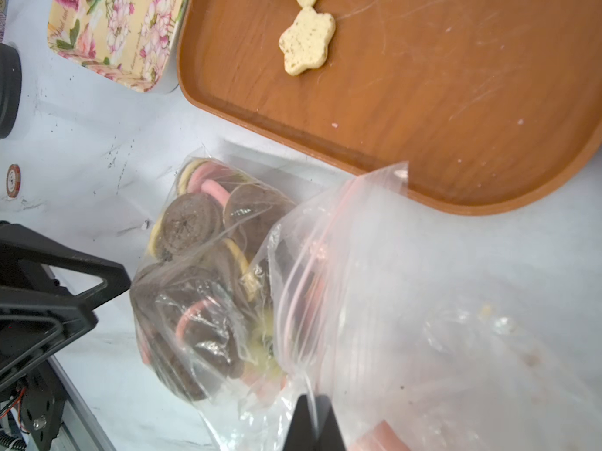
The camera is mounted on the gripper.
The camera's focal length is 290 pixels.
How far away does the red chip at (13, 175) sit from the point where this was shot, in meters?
0.371m
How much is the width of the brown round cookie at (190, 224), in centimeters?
3.5cm
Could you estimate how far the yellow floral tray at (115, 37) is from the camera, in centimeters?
25.1cm
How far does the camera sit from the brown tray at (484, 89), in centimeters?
11.3cm
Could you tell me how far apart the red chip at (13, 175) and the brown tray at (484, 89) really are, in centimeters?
51.7cm
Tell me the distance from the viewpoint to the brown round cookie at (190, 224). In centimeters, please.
14.0cm
